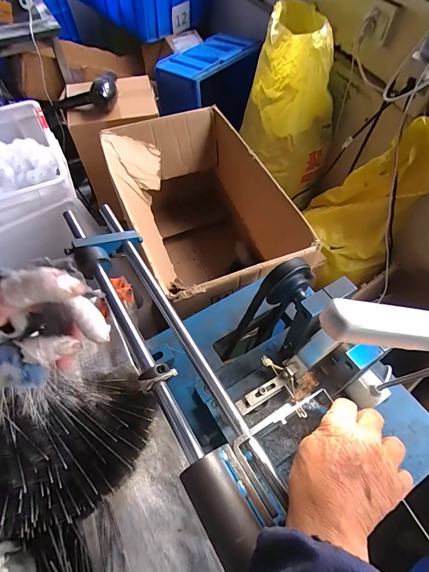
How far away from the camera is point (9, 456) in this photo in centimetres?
29.0

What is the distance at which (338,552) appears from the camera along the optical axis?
19.4 centimetres

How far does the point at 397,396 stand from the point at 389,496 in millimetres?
214

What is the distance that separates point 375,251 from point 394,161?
10.75 inches

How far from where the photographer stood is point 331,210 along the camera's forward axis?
1030mm

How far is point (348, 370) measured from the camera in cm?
30.9

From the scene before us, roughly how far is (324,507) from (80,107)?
1.257m

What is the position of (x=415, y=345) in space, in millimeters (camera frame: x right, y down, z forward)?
(135, 40, 218)

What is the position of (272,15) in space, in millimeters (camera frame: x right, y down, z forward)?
(168, -780, 934)

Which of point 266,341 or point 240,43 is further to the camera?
point 240,43

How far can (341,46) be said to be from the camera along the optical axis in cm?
103.8

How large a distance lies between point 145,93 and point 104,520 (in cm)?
123.8

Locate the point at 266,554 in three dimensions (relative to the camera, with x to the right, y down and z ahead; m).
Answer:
(0.033, 0.172, 0.207)

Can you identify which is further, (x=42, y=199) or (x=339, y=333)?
(x=42, y=199)

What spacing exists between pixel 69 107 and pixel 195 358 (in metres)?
1.113

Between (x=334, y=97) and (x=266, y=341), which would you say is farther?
(x=334, y=97)

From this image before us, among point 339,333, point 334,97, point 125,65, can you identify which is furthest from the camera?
point 125,65

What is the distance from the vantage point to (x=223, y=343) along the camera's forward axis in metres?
0.474

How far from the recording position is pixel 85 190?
160.4 centimetres

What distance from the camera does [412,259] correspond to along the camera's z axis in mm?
994

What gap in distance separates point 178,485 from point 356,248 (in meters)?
0.888

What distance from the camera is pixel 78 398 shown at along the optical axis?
397 mm

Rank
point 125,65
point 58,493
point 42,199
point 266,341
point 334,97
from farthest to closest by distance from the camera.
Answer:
1. point 125,65
2. point 334,97
3. point 42,199
4. point 266,341
5. point 58,493
